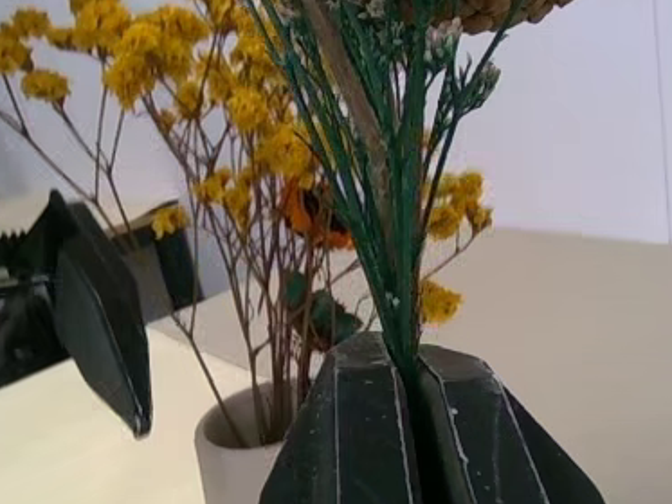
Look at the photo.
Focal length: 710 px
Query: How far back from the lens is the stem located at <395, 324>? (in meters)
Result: 0.091 m.
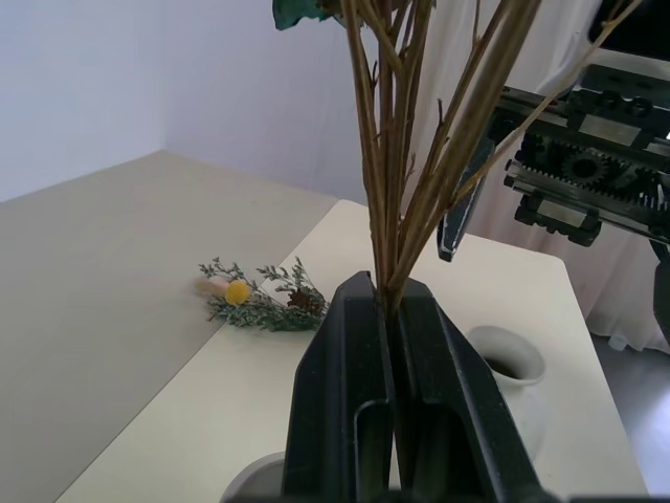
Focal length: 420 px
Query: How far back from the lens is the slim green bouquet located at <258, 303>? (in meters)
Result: 0.434 m.
